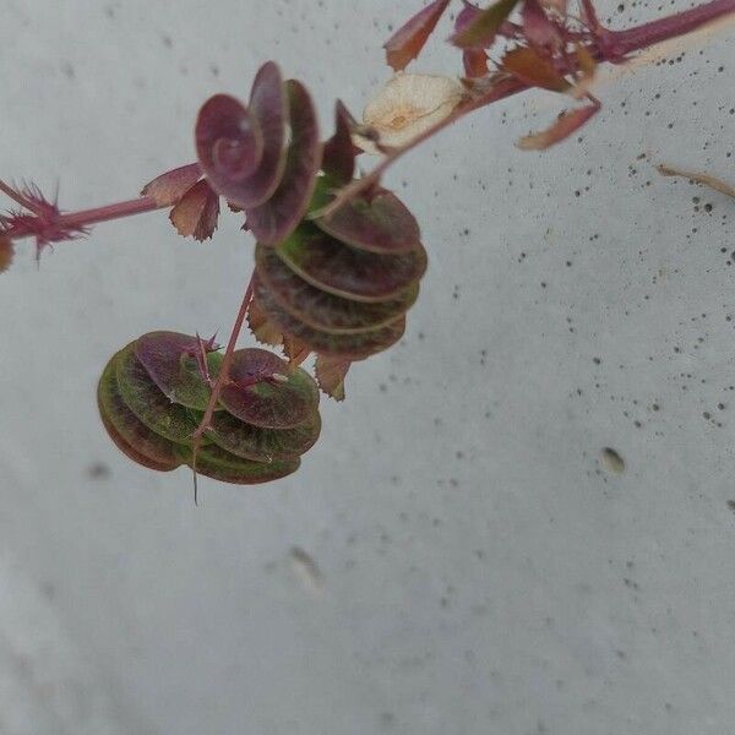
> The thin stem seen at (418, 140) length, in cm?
1.8
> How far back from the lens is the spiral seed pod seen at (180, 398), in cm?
11.8
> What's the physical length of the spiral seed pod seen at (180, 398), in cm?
1.9
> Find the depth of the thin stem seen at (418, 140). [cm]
9.5
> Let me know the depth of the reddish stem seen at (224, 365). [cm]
10.9
